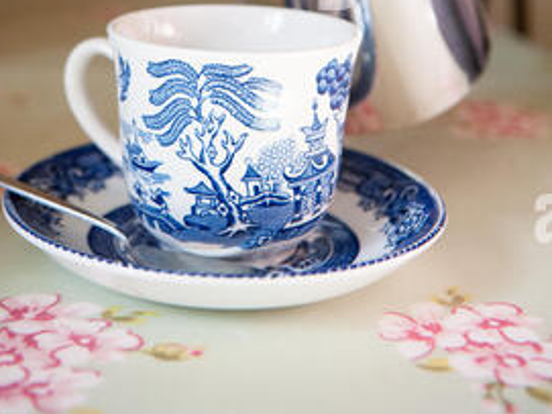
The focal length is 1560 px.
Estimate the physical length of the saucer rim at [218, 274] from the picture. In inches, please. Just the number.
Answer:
5.6
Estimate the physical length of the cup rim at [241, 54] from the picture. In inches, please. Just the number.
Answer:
3.5
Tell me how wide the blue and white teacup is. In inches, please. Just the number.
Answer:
3.3
